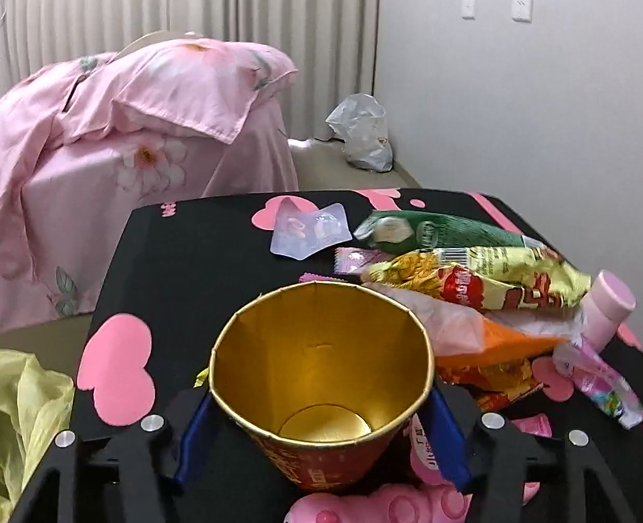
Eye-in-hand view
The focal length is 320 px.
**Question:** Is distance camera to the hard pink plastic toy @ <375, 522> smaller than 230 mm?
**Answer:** Yes.

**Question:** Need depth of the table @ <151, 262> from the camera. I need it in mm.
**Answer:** ~248 mm.

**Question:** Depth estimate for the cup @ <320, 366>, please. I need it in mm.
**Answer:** ~137 mm.

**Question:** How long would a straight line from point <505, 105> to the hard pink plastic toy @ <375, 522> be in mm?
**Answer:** ~1104 mm.

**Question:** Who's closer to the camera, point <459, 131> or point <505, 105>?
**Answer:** Point <505, 105>.

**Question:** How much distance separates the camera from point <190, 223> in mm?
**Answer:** ~299 mm.

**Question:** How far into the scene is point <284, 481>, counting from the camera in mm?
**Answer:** ~129 mm.

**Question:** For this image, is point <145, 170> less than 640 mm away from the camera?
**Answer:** Yes.

